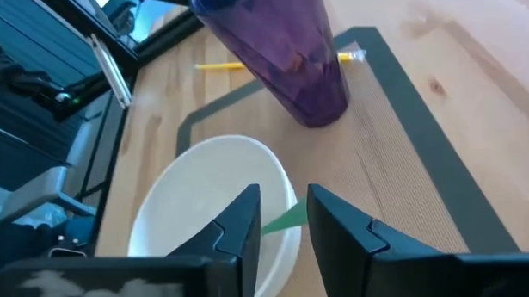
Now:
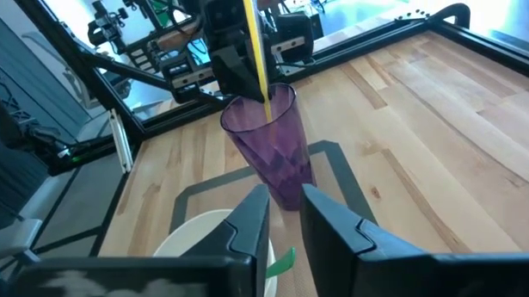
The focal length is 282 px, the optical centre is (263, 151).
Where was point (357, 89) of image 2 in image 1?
out of view
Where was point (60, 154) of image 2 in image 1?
[59, 98]
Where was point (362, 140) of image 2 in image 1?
[411, 17]
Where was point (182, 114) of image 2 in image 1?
[176, 29]
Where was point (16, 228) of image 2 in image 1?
[45, 176]
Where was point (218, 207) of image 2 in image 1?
[223, 133]
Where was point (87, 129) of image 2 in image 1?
hidden
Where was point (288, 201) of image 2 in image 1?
[310, 114]
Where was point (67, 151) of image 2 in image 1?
[65, 94]
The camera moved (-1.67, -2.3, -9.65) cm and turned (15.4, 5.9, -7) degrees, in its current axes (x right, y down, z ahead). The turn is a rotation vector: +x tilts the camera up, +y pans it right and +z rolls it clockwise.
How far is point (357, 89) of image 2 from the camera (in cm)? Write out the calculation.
Match in image 1: out of view, so can't triangulate
Depth by eye ≈ 54.1 cm
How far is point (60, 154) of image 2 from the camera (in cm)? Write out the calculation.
Match in image 1: (59, 98)
Lens distortion: small
Corrected for the turn = (59, 98) rotated by (-15.4, -5.9, 7) degrees = (22, 145)
Parallax in x = 22 - 60 = -38 px
Pixels from centre = 22 - 263 = -241 px
Depth = (focal length × move right - pixels from centre × move ahead) / parallax = (282 × (-1.67) - (-241) × (-9.65)) / (-38) = (-470.94 - 2325.65) / (-38) = -2796.59 / (-38) = 73.6 cm
